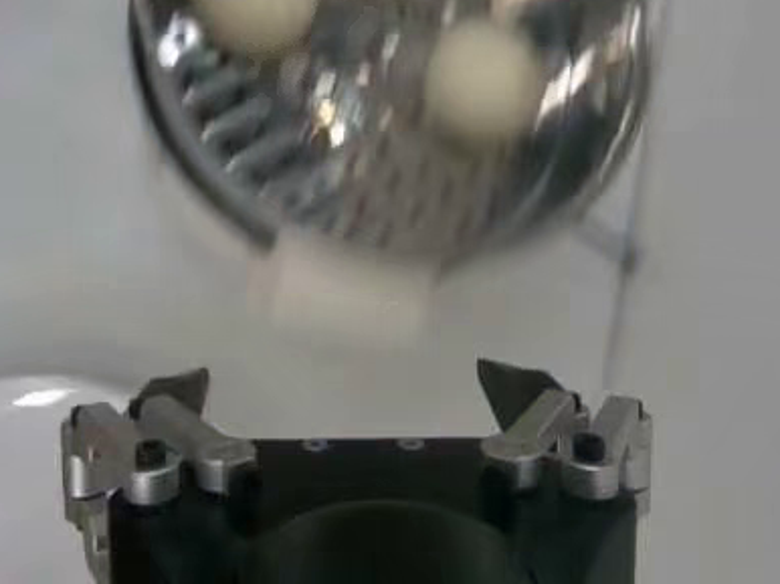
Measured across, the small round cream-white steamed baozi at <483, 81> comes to 7.3 centimeters.
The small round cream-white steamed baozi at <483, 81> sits 39.8 centimeters from the camera.
